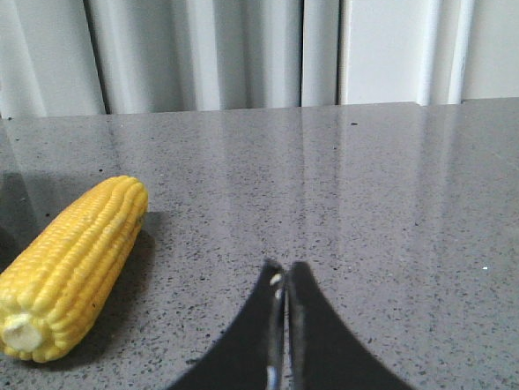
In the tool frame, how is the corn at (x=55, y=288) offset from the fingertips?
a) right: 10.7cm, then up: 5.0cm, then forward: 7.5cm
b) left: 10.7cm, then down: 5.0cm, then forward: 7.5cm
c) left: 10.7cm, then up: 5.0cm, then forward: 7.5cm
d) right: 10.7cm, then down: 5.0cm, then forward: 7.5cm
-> b
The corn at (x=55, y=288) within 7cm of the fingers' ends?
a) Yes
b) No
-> b
